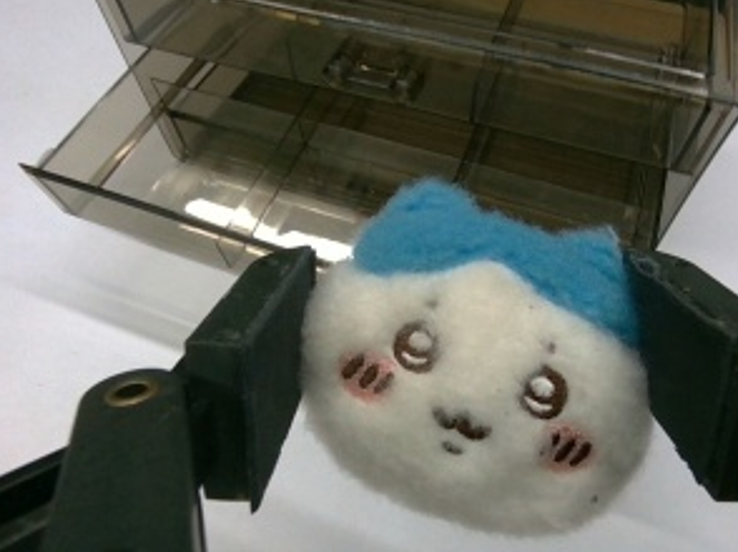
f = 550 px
Confirm or deny: the small plush toy seen at (475,382) is wider than 70 millimeters. Reply YES or NO.
Answer: NO.
Can you tell how far the drawer box seen at (520,74) is from the camera?
Answer: 175 millimeters.
how far between the small plush toy seen at (475,382) and the drawer box seen at (520,74)
Answer: 131 millimeters.
For this image, determine the depth of the small plush toy seen at (475,382).
Answer: 70 millimeters.
